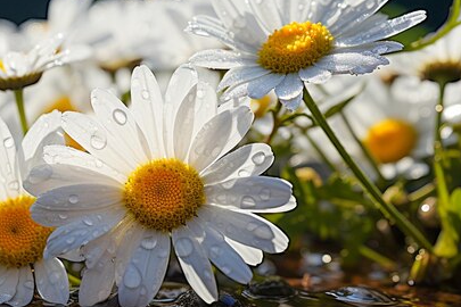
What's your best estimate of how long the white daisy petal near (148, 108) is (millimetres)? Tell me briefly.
Estimated 18 mm.
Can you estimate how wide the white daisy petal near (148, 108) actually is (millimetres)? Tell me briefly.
About 6 mm across.
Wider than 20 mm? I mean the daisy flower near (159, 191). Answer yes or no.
yes
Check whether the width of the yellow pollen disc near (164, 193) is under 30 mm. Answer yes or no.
yes
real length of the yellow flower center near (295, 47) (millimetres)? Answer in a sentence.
I'd guess 15 mm.
